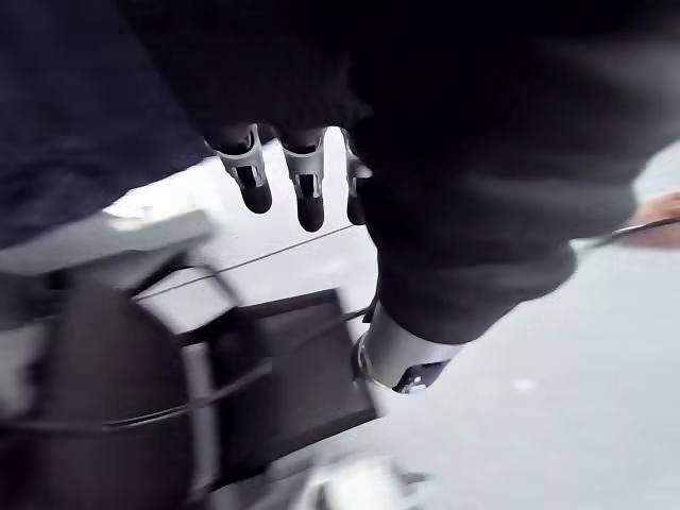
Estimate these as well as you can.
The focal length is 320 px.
Which is nearest the camera out of pixel (91, 19) and pixel (179, 342)?
[A] pixel (179, 342) [B] pixel (91, 19)
Answer: [B]
Pixel (526, 404) — depth?
[A] 104 centimetres [B] 176 centimetres [C] 61 centimetres
Answer: [A]
Given pixel (102, 306) and pixel (604, 86), return the one closer to the camera.
[A] pixel (102, 306) [B] pixel (604, 86)
Answer: [B]
Check whether pixel (329, 272) lies at a greater depth than pixel (101, 17).
[A] Yes [B] No
Answer: [A]
Calculate the distance from pixel (101, 17) to pixel (102, 306).
[A] 38 centimetres [B] 59 centimetres
Answer: [B]
